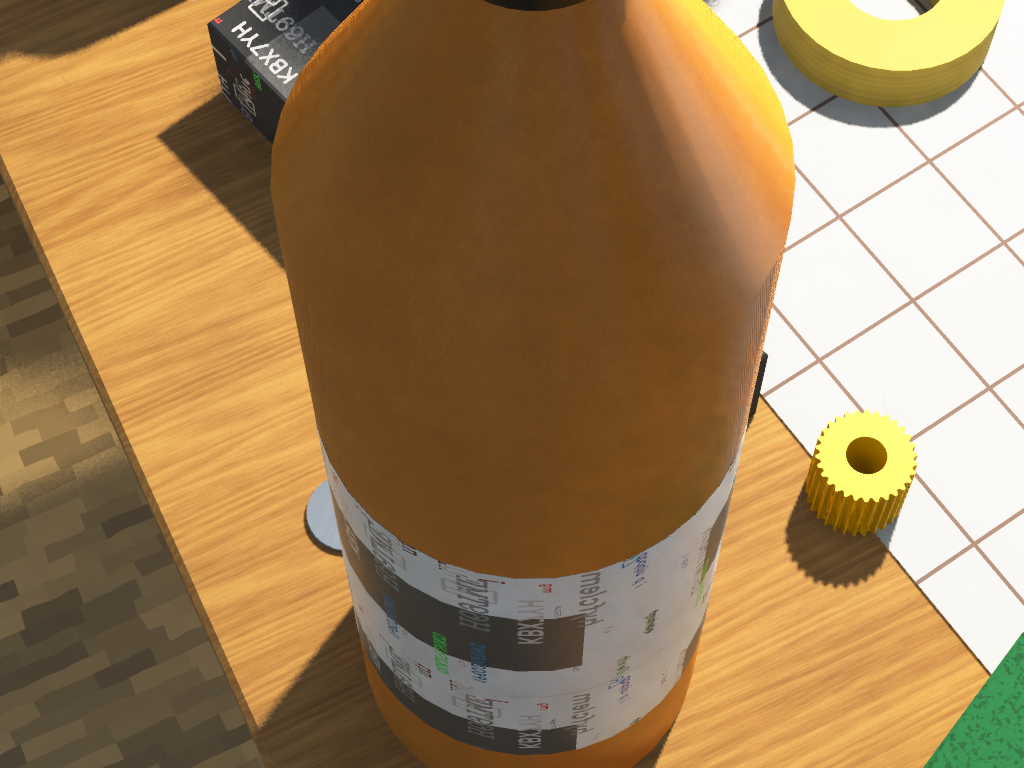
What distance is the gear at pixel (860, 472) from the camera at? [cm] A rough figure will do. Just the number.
58
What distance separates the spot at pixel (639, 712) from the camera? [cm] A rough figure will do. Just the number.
51
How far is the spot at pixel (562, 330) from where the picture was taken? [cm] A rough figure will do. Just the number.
33
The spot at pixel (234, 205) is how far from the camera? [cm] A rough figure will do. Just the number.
62
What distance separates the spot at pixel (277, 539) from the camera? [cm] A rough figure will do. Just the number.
58
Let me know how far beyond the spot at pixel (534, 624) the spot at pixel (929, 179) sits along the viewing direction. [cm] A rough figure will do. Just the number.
20
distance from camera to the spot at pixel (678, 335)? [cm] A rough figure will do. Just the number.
34
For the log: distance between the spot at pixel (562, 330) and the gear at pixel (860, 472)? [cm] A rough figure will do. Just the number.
27
